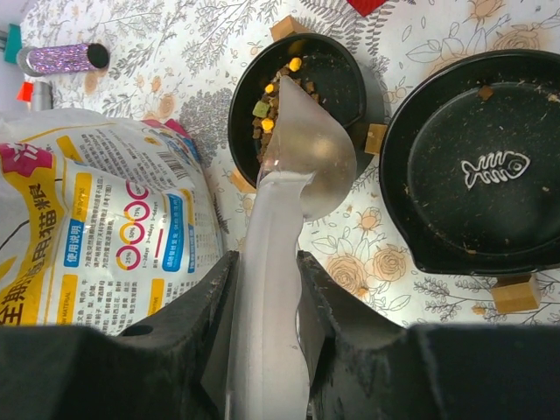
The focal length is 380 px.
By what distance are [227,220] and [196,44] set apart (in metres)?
0.212

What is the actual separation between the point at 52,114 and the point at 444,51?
0.299 metres

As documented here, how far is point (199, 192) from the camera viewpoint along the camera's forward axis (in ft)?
1.098

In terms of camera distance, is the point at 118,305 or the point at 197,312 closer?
the point at 197,312

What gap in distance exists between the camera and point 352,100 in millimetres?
292

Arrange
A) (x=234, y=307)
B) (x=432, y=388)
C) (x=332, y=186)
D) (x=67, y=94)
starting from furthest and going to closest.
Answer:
(x=67, y=94) > (x=332, y=186) > (x=234, y=307) > (x=432, y=388)

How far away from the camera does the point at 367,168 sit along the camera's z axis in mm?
312

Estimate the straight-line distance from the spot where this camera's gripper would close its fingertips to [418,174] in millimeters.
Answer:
159

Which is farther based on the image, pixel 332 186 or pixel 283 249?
pixel 332 186

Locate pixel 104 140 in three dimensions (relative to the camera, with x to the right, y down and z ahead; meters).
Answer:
(-0.137, -0.054, 0.292)

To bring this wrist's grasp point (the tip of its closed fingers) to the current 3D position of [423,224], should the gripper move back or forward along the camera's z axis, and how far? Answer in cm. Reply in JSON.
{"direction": "forward", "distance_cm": 10.8}

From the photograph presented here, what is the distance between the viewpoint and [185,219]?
296mm

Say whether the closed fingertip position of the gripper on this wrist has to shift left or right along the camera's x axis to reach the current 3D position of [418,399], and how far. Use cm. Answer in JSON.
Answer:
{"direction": "right", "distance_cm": 1.8}

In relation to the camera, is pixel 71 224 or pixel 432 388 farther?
pixel 71 224

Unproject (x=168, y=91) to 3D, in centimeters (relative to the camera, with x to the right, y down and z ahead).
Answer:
(-13.9, -14.8, 46.9)

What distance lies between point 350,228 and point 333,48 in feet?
0.466

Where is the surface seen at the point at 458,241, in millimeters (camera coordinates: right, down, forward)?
(116, 21, 248)

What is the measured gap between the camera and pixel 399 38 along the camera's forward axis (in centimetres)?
29.9

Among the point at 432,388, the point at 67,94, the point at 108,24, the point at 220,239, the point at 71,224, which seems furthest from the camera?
the point at 67,94

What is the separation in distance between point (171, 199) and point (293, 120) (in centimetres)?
14.2

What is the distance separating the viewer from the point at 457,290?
0.271 metres

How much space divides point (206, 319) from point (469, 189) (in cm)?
21.6

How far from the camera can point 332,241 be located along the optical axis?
33.1 cm

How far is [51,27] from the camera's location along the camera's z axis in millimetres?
677

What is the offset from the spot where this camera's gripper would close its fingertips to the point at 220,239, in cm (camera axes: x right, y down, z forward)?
(-5.7, 1.0, 23.7)

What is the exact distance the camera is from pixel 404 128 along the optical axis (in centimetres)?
25.4
